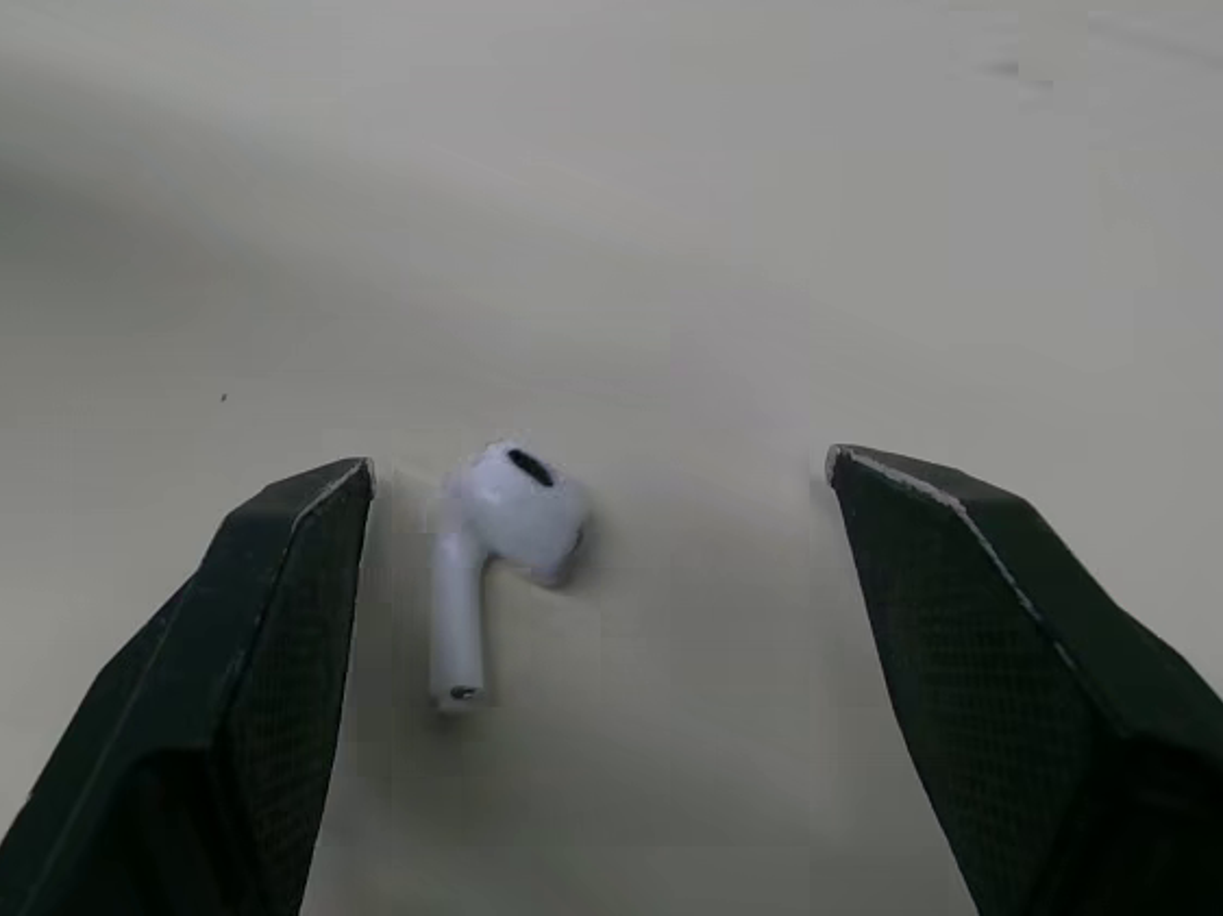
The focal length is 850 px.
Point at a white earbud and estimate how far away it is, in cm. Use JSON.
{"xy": [514, 508], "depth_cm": 10.8}
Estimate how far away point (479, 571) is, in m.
0.110
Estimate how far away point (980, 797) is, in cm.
6.9
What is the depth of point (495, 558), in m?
0.113
